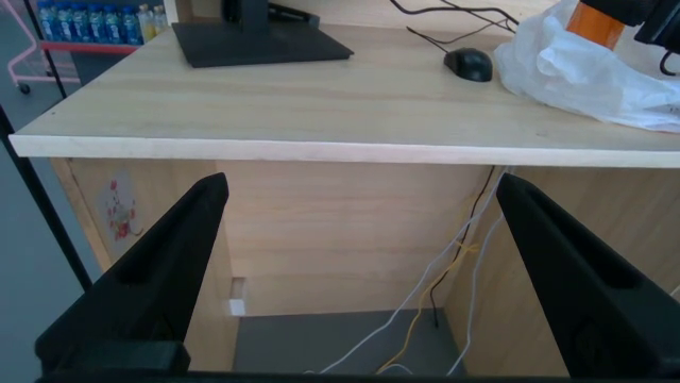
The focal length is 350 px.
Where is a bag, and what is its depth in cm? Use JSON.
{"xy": [593, 81], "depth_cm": 34.4}
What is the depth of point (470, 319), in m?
1.09
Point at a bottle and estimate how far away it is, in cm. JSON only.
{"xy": [46, 19], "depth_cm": 138.0}
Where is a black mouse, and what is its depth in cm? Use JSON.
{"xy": [465, 60], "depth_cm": 47.8}
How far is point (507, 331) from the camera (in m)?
0.92
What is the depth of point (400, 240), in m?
1.05
